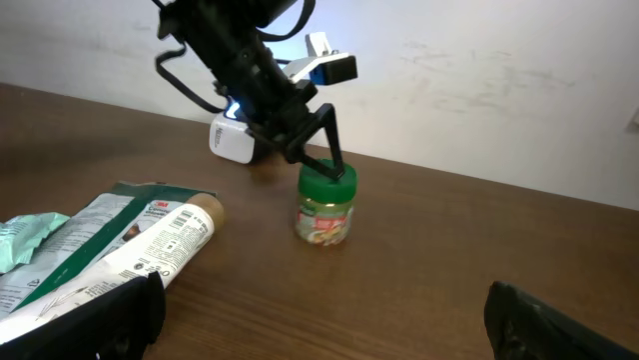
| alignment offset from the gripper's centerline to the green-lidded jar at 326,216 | Right: 0.010m, down: 0.115m |
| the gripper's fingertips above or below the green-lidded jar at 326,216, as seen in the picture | Below |
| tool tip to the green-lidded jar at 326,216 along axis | 0.237m |
